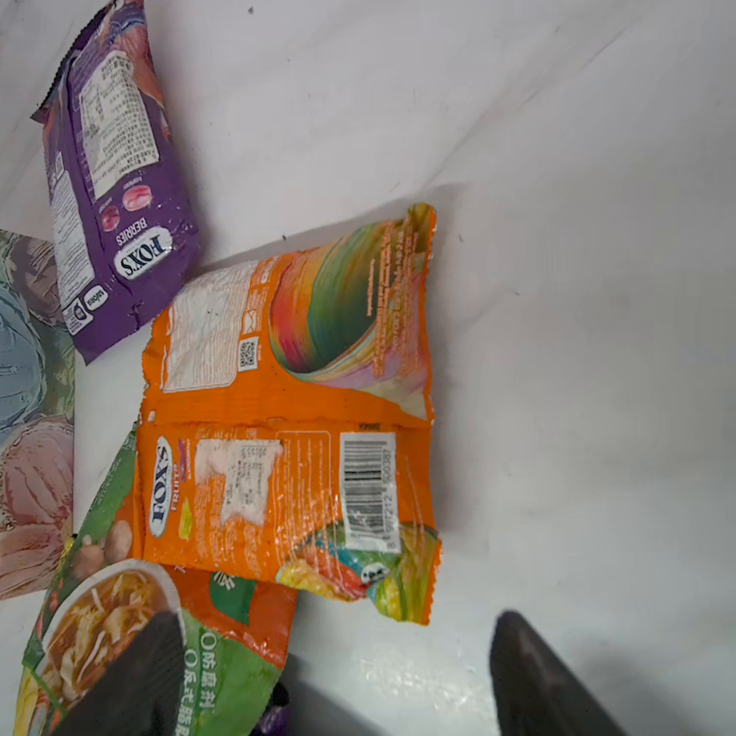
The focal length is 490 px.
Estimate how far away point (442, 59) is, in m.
0.18
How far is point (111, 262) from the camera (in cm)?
26.5
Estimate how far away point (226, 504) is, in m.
0.19
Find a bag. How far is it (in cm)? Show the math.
Position in the image: (119, 205)
Edges: (83, 29), (141, 325)
Span in pixels = √((141 − 83)² + (325 − 29)²) = 302 px
Physical span ≈ 16.1 cm
Depth = focal length × physical span / span in pixels = 490 × 16.1 / 302 = 26.1 cm
